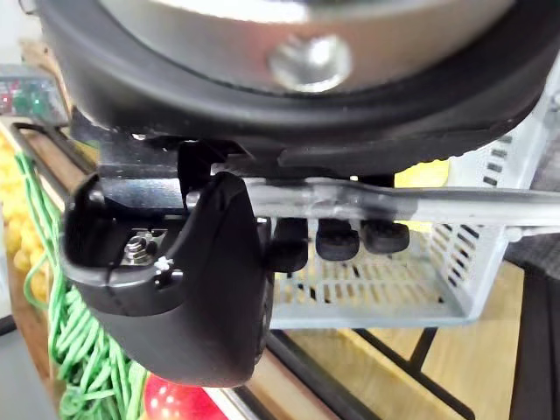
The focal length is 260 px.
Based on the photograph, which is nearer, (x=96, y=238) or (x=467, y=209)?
(x=96, y=238)

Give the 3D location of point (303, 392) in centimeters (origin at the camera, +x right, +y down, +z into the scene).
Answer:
(1.3, 13.1, 19.7)

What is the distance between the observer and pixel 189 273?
48 millimetres

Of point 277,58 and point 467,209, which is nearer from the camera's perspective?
point 277,58

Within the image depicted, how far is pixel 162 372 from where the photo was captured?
0.06 metres

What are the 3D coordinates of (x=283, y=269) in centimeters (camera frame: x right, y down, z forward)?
(0.0, 2.1, 10.2)

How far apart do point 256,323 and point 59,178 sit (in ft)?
1.41

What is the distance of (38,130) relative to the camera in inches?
15.12

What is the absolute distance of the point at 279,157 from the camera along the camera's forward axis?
65mm

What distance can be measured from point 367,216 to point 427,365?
0.23 meters

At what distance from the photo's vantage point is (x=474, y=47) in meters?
0.04

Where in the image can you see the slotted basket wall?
(375, 289)

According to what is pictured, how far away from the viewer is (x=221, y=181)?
61 millimetres

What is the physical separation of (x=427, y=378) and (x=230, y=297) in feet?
0.87

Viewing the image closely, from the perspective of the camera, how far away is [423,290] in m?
0.26

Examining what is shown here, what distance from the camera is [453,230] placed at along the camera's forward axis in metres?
0.25

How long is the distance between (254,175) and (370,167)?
0.141ft

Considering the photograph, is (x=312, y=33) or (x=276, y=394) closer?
(x=312, y=33)
